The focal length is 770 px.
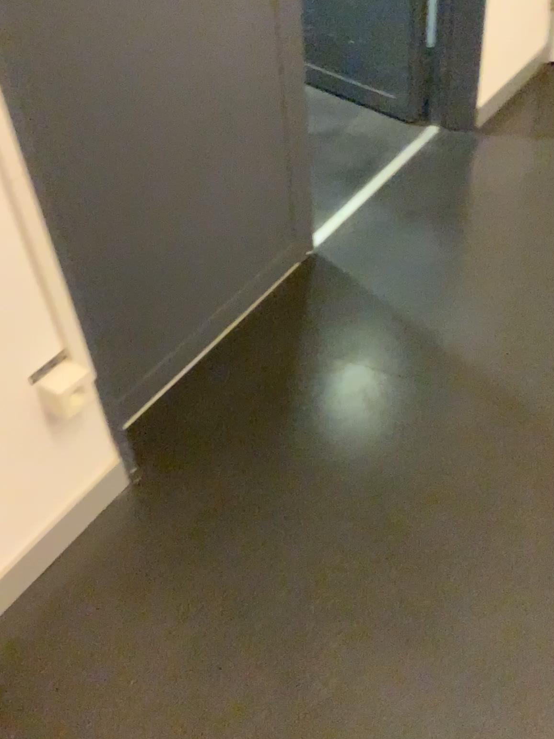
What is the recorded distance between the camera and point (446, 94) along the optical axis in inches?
102

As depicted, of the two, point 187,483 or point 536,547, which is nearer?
point 536,547

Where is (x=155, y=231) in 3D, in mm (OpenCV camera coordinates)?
(-261, -296, 1643)

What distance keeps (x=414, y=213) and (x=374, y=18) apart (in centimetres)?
80

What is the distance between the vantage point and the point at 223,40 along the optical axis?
1.61 metres

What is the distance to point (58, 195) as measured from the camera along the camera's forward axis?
1.30 metres

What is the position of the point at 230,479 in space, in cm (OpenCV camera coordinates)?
(-10, 23, 164)

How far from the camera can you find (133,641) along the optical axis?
1.40m

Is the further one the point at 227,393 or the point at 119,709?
the point at 227,393

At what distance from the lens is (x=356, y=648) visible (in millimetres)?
1349

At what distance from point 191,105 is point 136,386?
62 cm

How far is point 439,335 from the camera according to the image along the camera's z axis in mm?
1907

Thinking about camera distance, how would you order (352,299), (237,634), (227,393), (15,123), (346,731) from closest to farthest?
(15,123)
(346,731)
(237,634)
(227,393)
(352,299)

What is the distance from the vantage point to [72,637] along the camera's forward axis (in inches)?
55.7

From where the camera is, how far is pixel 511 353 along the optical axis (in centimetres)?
184

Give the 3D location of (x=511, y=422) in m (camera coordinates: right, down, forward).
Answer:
(0.51, 0.11, 1.69)

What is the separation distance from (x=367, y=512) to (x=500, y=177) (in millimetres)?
1369

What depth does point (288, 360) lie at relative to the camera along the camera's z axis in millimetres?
1885

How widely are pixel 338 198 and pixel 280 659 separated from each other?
1.47 m

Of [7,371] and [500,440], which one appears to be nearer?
[7,371]

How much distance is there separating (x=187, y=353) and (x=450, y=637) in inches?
35.6

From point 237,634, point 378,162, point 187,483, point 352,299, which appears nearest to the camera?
point 237,634

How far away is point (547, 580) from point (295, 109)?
121cm
